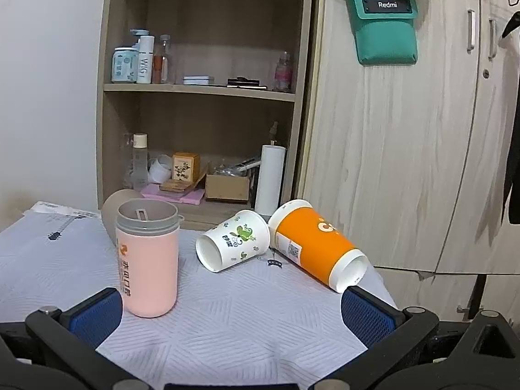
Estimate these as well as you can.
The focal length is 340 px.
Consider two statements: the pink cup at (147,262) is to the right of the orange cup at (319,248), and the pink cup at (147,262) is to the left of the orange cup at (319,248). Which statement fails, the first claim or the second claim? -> the first claim
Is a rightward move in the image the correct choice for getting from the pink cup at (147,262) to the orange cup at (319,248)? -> yes
